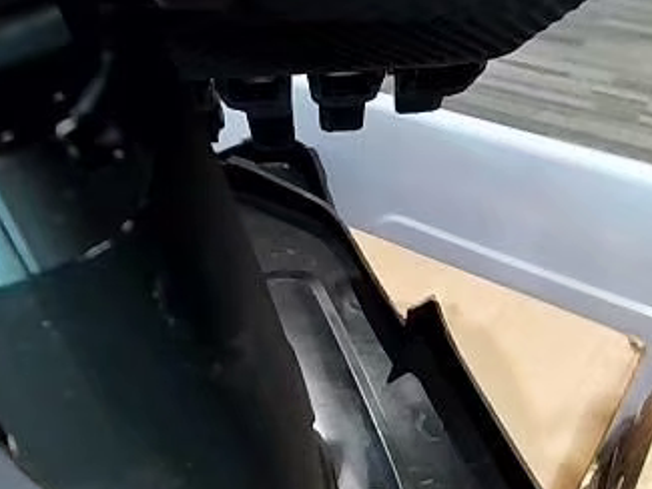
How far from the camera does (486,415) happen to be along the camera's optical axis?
0.138m

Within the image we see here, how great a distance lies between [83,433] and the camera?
59 millimetres

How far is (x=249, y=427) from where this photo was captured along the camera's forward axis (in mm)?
66

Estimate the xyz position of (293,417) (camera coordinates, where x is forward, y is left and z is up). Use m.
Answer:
(0.075, 0.004, -0.022)

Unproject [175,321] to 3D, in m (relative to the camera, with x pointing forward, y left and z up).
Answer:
(0.057, 0.015, -0.007)

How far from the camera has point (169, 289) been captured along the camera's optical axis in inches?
2.21

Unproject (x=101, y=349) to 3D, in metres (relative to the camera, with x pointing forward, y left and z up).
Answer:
(0.055, 0.021, -0.010)

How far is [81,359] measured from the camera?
55mm

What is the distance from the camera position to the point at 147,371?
57 millimetres

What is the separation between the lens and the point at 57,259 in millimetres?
50

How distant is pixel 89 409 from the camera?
0.058 metres

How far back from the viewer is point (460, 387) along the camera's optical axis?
0.141m
